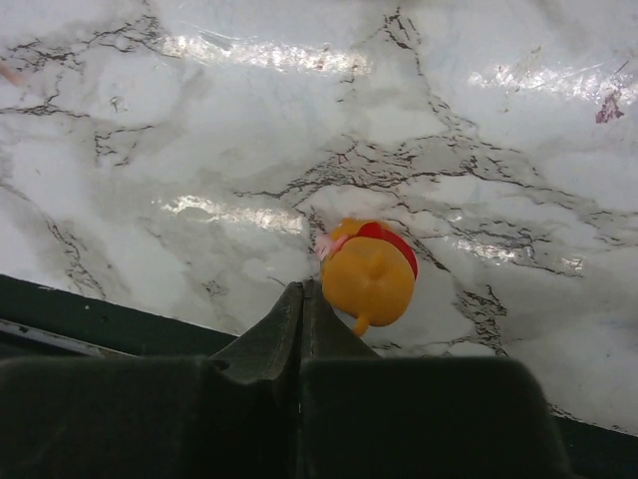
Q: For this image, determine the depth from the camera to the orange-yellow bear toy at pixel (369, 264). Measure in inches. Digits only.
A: 4.6
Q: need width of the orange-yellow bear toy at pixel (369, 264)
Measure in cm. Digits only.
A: 3.3
